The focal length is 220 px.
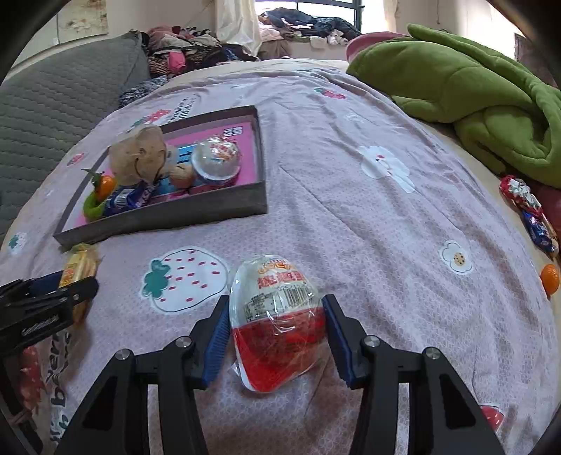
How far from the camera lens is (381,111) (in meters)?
0.35

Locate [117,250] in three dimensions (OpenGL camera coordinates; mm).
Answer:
(-168, -6, -179)

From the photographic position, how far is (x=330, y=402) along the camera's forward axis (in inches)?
3.79

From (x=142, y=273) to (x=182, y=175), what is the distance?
11.3 centimetres

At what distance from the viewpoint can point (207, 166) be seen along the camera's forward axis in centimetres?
18.4

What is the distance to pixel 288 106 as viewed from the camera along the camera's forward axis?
363 millimetres

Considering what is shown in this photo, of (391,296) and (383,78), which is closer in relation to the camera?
(391,296)

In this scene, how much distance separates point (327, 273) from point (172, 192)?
19.5 cm

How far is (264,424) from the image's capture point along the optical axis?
91mm

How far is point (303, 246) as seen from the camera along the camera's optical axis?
16.9 centimetres

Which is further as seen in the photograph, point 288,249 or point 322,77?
point 322,77

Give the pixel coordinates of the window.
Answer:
[325,7]

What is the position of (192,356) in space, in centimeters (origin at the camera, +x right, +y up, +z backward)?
(-3.2, -4.2, -6.8)

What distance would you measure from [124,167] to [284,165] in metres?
0.19

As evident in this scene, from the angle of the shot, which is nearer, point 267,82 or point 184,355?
point 184,355

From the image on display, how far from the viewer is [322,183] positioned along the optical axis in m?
0.22

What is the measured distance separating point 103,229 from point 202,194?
0.13 metres

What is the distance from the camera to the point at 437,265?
14.1 cm
